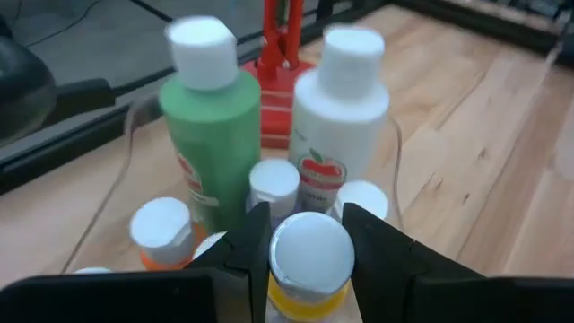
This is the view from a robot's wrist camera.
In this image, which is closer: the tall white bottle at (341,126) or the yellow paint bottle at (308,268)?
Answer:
The yellow paint bottle, I think.
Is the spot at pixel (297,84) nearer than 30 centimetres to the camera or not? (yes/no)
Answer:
Yes
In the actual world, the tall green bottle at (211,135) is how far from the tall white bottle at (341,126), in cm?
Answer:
Roughly 6.2 centimetres in a straight line.
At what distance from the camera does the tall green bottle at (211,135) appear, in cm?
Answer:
Roughly 13.7 centimetres.
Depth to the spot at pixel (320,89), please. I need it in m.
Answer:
0.141 metres from the camera.
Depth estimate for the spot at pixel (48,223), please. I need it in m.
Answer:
Approximately 0.241 metres.
